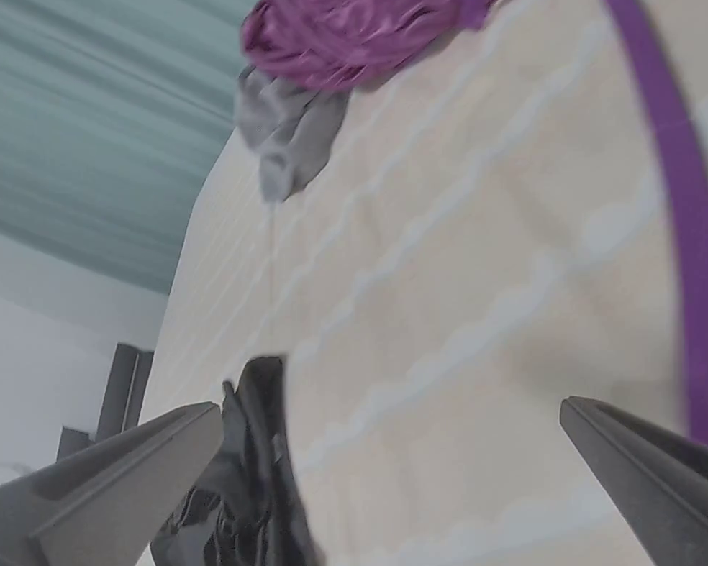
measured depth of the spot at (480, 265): 16.6 cm.
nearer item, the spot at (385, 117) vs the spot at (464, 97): The spot at (464, 97).
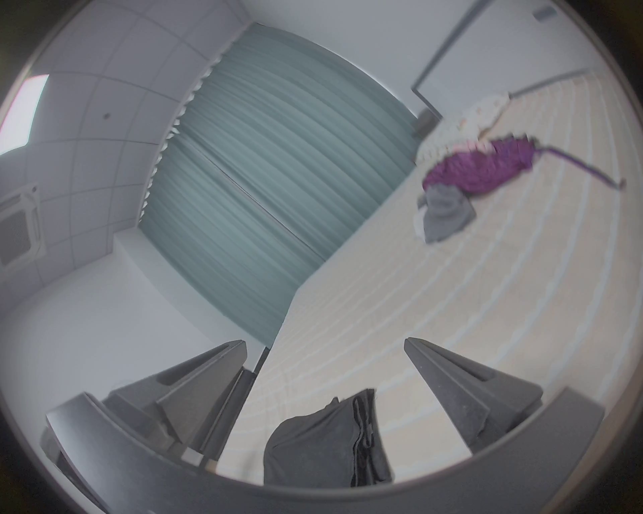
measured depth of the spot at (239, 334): 222.2 cm.
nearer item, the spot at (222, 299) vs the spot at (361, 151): The spot at (361, 151).
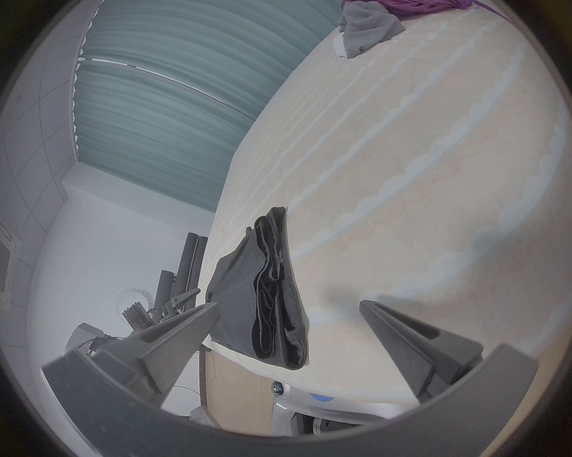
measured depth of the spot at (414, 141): 10.1 cm.
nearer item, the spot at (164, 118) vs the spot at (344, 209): The spot at (344, 209).
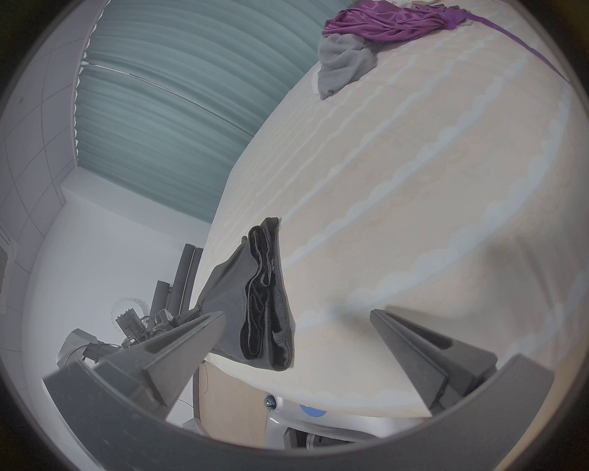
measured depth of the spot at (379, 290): 10.3 cm.
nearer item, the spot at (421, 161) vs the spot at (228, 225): The spot at (421, 161).
